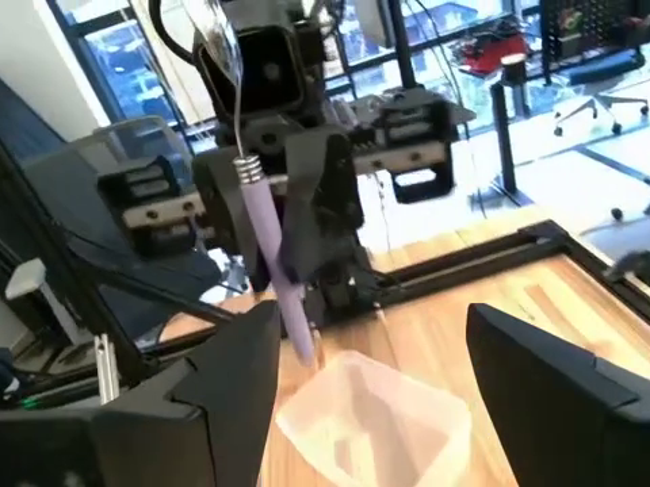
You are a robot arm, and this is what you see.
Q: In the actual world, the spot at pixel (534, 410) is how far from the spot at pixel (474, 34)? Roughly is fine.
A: 112 inches
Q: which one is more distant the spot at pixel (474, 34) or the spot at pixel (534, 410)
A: the spot at pixel (474, 34)
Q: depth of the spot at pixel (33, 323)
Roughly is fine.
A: 115 inches
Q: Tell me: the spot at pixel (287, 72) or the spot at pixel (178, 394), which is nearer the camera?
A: the spot at pixel (178, 394)
